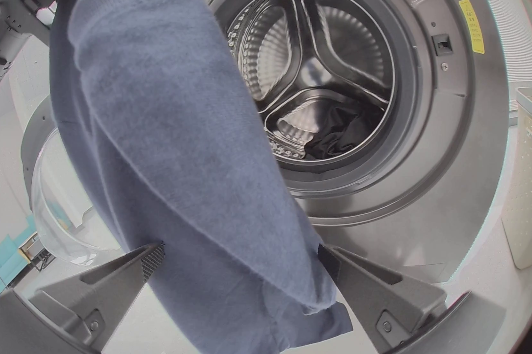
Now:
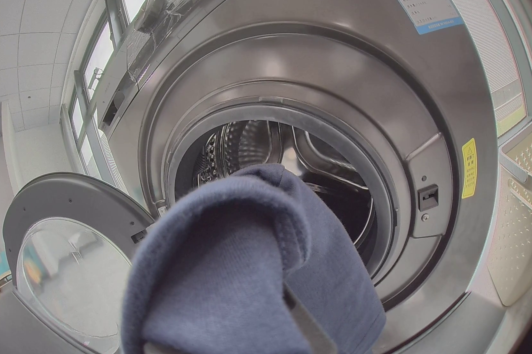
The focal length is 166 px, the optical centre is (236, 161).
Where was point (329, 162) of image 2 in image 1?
[348, 68]
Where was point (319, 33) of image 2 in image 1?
out of view
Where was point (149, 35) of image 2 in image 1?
out of view
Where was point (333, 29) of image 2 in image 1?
out of view
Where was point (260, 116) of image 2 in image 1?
out of view
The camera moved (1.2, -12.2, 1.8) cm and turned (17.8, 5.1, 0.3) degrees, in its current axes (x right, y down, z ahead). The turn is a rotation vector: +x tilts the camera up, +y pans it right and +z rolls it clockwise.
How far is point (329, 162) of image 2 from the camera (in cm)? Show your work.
In image 1: (348, 68)
Lens distortion: too large to triangulate
Depth by eye ≈ 39.1 cm
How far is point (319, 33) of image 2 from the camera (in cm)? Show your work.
In image 1: out of view, so can't triangulate
Depth by eye ≈ 10.9 cm
